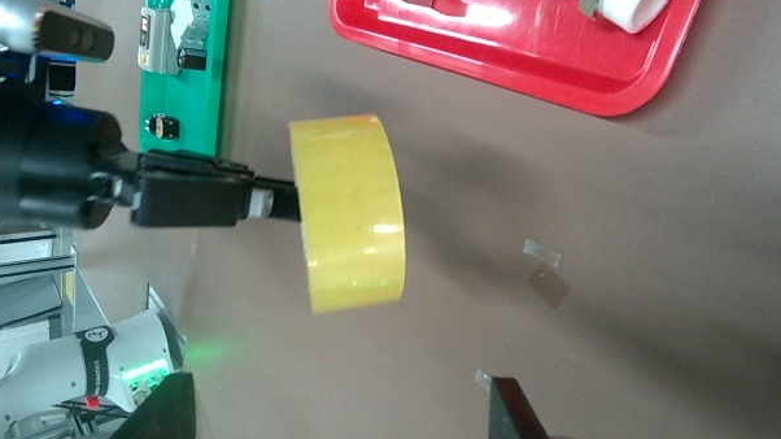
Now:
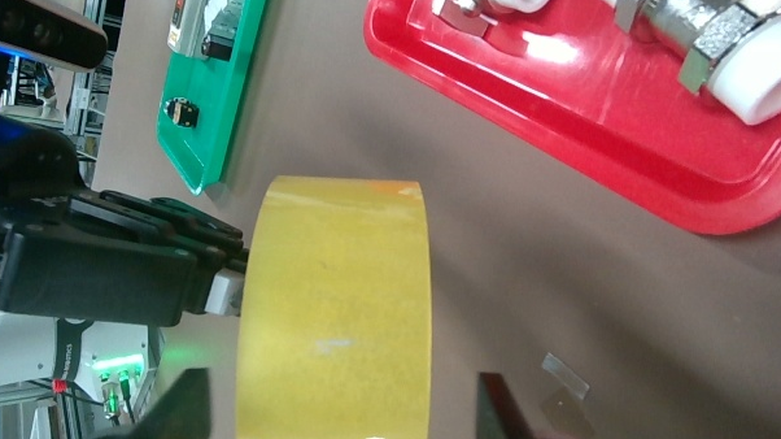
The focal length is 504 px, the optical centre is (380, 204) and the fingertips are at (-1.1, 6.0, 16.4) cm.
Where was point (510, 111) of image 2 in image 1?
[463, 59]
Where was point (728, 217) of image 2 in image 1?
[625, 100]
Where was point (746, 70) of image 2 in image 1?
out of view
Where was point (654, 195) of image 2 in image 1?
[575, 97]
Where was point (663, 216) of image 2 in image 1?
[585, 110]
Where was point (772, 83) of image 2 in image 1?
[638, 0]
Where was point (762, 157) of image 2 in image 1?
[646, 56]
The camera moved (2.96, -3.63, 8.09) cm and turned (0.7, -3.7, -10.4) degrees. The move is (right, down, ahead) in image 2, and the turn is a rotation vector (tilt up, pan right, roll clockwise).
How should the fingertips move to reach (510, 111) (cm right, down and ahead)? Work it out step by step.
Same point in image 1: (463, 59)
Lens distortion: small
Without the rotation = (463, 59) rotated by (-0.7, 3.7, 10.4) degrees = (521, 84)
Disparity in y = 84 − 111 = -27 px
Pixels from centre = 84 − 204 = -120 px
Depth = (focal length × move down − pixels from centre × move ahead) / disparity = (504 × (-3.63) − (-120) × 8.09) / (-27) = (-1829.52 − (-970.8)) / (-27) = -858.72 / (-27) = 31.8 cm
Right of the camera = (x − centre x) × depth / focal length = (510 − 380) × 31.8 / 504 = 8.2 cm
Down from the camera = (y − centre y) × depth / focal length = (111 − 204) × 31.8 / 504 = -5.9 cm
Offset = (right, down, depth) − fingertips = (8.2, -5.9, 31.8) − (-1.1, 6.0, 16.4) = (9.3, -11.9, 15.4) cm
Between the fingers? no
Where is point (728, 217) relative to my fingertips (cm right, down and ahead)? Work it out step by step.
Same point in image 1: (625, 100)
Lens distortion: small
Without the rotation = (625, 100) rotated by (-0.7, 3.7, 10.4) degrees = (681, 153)
Disparity in y = 153 − 217 = -64 px
Pixels from centre = 153 − 204 = -51 px
Depth = (focal length × move down − pixels from centre × move ahead) / disparity = (504 × (-3.63) − (-51) × 8.09) / (-64) = (-1829.52 − (-412.59)) / (-64) = -1416.93 / (-64) = 22.1 cm
Right of the camera ≈ 15.4 cm
Down from the camera ≈ 0.6 cm
Offset = (right, down, depth) − fingertips = (15.4, 0.6, 22.1) − (-1.1, 6.0, 16.4) = (16.5, -5.4, 5.7) cm
Between the fingers? no
